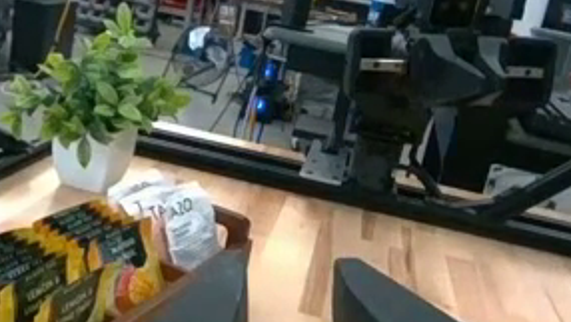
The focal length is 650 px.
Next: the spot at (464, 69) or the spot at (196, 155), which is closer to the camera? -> the spot at (464, 69)
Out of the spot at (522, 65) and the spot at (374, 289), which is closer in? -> the spot at (374, 289)
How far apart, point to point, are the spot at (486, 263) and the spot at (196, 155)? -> 0.281 m
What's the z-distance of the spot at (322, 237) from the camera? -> 0.526 m
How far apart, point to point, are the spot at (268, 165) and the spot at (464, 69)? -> 0.225 m
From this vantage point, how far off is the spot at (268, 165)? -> 0.656 m
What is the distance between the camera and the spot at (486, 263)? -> 0.539 m
